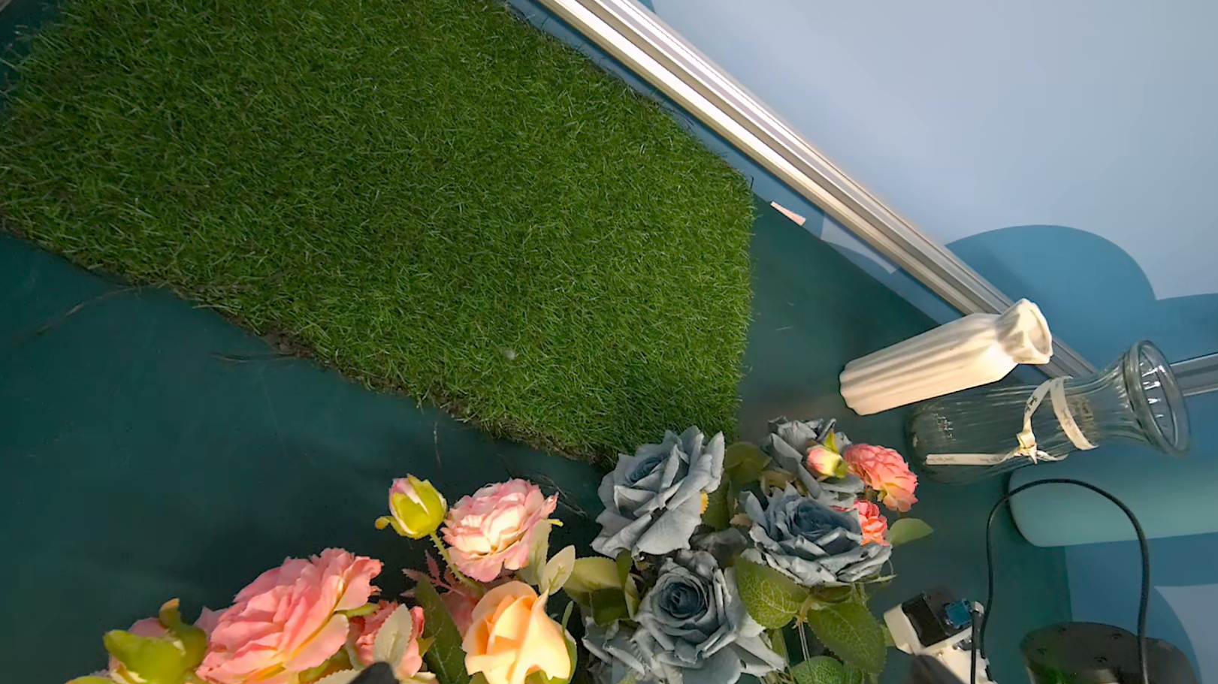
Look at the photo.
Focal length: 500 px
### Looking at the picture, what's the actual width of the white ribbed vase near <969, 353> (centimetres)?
The physical width of the white ribbed vase near <969, 353> comes out to 5.6 centimetres.

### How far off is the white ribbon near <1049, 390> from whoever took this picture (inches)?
From the lens, the white ribbon near <1049, 390> is about 18.6 inches away.

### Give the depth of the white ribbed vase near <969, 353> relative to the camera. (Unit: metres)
The z-distance from the camera to the white ribbed vase near <969, 353> is 0.427 metres.

